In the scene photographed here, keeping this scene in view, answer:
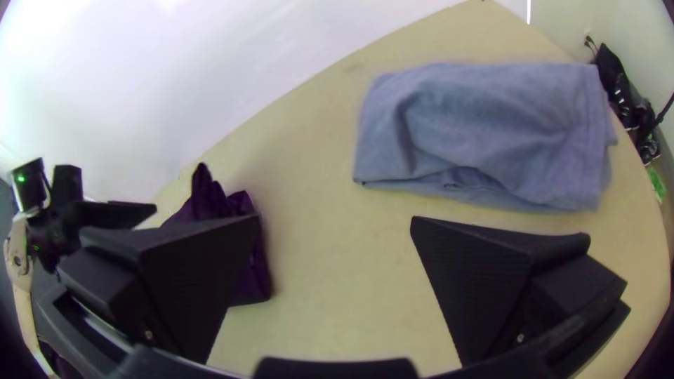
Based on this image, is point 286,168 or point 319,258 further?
point 286,168

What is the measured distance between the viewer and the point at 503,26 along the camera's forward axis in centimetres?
27.5

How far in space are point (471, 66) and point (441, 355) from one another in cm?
31.3

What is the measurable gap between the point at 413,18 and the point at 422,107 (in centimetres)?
37.6

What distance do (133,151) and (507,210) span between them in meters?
0.908

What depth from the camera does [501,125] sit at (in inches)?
7.67

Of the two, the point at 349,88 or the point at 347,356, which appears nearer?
the point at 347,356

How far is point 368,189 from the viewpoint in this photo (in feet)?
0.928

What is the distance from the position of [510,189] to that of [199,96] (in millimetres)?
628

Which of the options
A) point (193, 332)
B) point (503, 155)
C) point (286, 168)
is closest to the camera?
point (193, 332)

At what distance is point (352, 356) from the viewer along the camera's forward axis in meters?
0.204

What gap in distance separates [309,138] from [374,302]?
9.56 inches

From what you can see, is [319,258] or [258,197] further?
[258,197]

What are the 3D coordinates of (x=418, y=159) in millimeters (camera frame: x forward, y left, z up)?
(246, -85, 2)

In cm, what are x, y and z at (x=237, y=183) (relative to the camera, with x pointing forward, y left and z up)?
(39.9, 17.6, -3.9)

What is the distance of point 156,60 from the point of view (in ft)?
1.280

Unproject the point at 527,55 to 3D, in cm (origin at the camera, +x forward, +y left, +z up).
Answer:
(24.0, -27.3, 15.3)

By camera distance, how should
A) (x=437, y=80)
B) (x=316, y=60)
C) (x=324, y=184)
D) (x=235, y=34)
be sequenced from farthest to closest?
(x=316, y=60) → (x=235, y=34) → (x=324, y=184) → (x=437, y=80)

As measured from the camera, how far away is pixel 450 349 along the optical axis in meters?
0.165

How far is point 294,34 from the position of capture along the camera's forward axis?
0.457 meters

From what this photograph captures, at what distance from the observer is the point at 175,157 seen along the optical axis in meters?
0.646

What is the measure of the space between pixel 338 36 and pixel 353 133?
286 millimetres

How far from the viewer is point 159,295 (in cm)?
4.0
